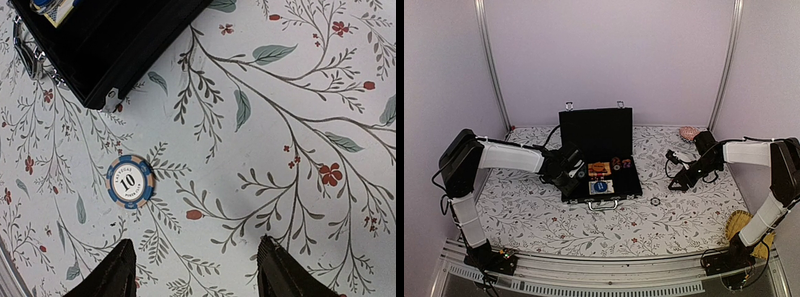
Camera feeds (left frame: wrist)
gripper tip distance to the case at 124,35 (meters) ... 0.165
